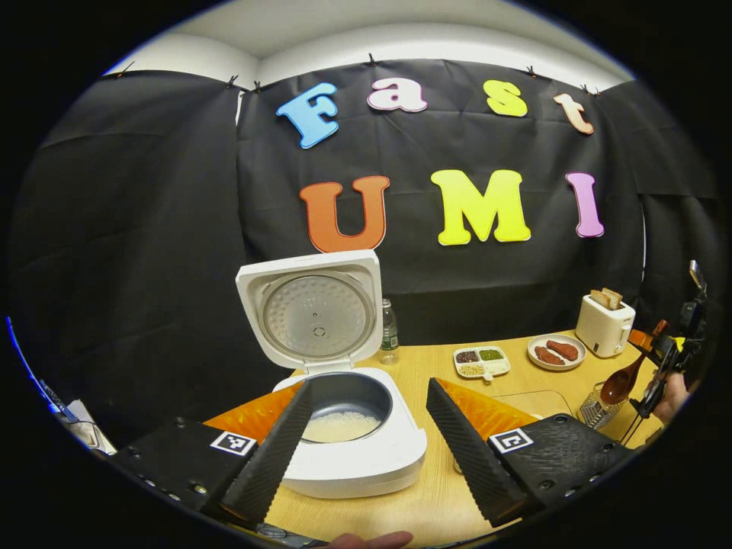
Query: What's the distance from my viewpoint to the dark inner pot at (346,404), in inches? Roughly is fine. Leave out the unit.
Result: 16
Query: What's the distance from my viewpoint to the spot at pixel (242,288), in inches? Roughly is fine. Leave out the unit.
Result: 13
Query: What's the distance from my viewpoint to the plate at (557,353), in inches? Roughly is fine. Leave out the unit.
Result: 20
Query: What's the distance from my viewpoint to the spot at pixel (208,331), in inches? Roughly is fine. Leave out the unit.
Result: 27
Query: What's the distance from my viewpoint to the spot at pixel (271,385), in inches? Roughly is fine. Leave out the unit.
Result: 34
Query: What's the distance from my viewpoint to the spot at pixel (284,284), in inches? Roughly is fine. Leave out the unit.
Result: 14
